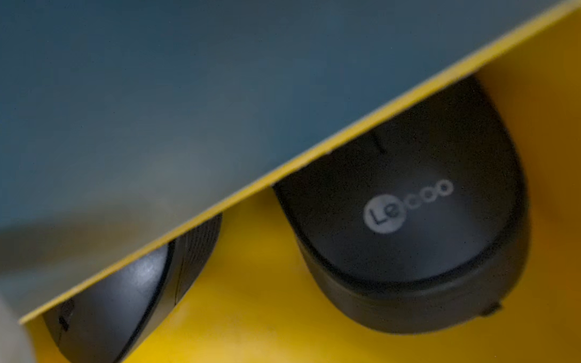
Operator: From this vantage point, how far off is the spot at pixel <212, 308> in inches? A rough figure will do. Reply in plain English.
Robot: 6 inches from the camera.
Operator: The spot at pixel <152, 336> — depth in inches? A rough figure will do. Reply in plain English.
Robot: 6 inches or so.
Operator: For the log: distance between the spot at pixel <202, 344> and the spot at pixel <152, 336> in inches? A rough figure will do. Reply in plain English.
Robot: ~1 inch
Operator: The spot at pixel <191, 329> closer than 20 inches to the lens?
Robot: yes
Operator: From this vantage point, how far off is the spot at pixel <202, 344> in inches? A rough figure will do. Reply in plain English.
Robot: Maybe 6 inches.
